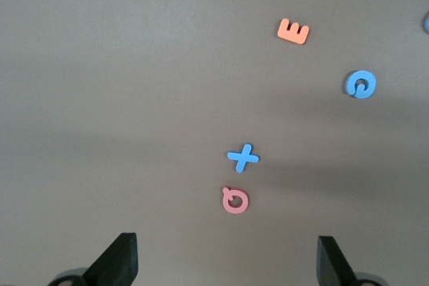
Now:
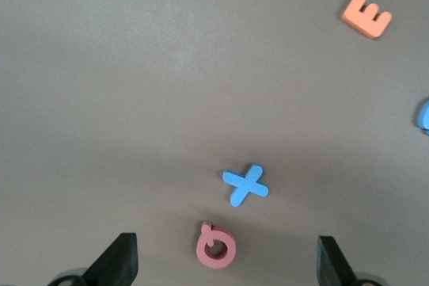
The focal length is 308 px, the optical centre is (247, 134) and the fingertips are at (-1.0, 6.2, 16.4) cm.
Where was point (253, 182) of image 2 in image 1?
[247, 155]
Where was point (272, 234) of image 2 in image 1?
[269, 185]
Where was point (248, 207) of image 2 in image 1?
[248, 171]
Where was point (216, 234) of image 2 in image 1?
[233, 192]
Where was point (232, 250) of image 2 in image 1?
[245, 200]
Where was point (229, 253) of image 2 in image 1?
[244, 202]
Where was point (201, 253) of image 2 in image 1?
[226, 205]
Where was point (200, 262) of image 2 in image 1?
[227, 211]
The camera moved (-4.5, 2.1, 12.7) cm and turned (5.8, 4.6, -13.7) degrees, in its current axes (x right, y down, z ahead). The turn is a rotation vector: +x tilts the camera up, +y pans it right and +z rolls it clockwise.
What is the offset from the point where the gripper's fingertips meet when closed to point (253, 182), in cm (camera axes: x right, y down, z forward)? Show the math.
Match in image 1: (247, 155)
Lens distortion: small
Corrected for the turn = (247, 155) rotated by (-5.8, -4.6, 13.7) degrees = (213, 183)
Shift in x = 213 − 253 = -40 px
Pixels from centre = 213 − 247 = -34 px
Depth = (focal length × move right − pixels from centre × move ahead) / shift = (308 × (-4.5) − (-34) × 12.7) / (-40) = (-1386 − (-431.8)) / (-40) = -954.2 / (-40) = 23.9 cm
Right of the camera = (x − centre x) × depth / focal length = (253 − 247) × 23.9 / 308 = 0.5 cm
Down from the camera = (y − centre y) × depth / focal length = (182 − 134) × 23.9 / 308 = 3.7 cm
Offset = (right, down, depth) − fingertips = (0.5, 3.7, 23.9) − (-1.0, 6.2, 16.4) = (1.5, -2.5, 7.5) cm
Would closing now pinch that exact spot? no
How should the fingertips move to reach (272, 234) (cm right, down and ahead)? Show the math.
Match in image 1: (269, 185)
Lens distortion: small
Corrected for the turn = (269, 185) rotated by (-5.8, -4.6, 13.7) degrees = (228, 218)
Shift in x = 228 − 272 = -44 px
Pixels from centre = 228 − 247 = -19 px
Depth = (focal length × move right − pixels from centre × move ahead) / shift = (308 × (-4.5) − (-19) × 12.7) / (-44) = (-1386 − (-241.3)) / (-44) = -1144.7 / (-44) = 26.0 cm
Right of the camera = (x − centre x) × depth / focal length = (272 − 247) × 26.0 / 308 = 2.1 cm
Down from the camera = (y − centre y) × depth / focal length = (234 − 134) × 26.0 / 308 = 8.4 cm
Offset = (right, down, depth) − fingertips = (2.1, 8.4, 26.0) − (-1.0, 6.2, 16.4) = (3.1, 2.2, 9.6) cm
Would closing now pinch that exact spot? no
